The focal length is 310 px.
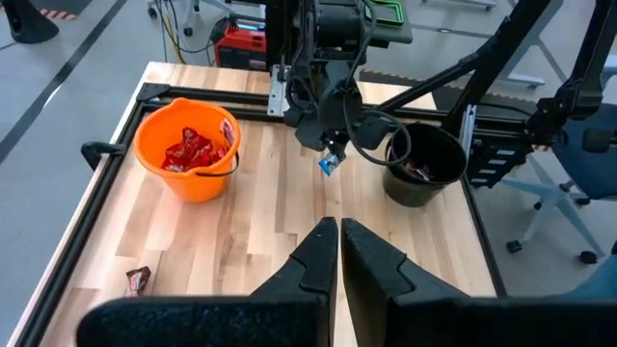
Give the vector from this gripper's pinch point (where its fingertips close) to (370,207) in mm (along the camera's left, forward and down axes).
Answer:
(-110, 521, 44)

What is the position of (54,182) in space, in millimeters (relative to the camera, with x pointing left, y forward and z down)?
(1242, 1493, 30)

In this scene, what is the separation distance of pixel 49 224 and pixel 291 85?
139.3 centimetres

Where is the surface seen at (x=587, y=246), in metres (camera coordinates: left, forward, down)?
(-1.426, 1.593, 0.361)

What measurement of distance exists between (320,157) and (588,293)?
2.954ft

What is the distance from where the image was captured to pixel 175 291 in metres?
0.498

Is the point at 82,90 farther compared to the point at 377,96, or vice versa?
the point at 82,90

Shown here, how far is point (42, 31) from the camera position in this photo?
2075 millimetres

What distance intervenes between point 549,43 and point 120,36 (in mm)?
3517

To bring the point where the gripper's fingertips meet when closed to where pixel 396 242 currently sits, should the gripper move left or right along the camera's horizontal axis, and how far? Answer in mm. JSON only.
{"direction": "right", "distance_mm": 152}

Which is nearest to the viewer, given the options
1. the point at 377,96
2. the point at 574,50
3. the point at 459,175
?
the point at 459,175

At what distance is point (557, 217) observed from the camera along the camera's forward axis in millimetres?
1675

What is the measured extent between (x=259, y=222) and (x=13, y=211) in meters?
1.480

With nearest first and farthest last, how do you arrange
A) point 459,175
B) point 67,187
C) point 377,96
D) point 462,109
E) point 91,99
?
point 459,175, point 462,109, point 377,96, point 67,187, point 91,99

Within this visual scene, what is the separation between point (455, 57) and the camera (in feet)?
8.423

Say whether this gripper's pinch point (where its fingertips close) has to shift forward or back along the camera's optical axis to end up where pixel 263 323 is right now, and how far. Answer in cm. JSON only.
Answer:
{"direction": "back", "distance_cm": 7.4}

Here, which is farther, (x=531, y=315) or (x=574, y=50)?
(x=574, y=50)

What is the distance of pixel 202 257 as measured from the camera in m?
0.535

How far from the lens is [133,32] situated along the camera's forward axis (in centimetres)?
225.9

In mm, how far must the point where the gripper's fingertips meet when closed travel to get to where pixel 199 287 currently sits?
470

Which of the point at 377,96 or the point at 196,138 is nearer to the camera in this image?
the point at 196,138

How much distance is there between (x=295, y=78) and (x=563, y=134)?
2.235 ft

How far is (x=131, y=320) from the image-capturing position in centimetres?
3.5

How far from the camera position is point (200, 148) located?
23.55 inches

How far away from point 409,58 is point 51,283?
2570 mm

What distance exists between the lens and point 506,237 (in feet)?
5.161

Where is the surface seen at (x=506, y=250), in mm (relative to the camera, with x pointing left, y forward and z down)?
(-967, 1532, 365)
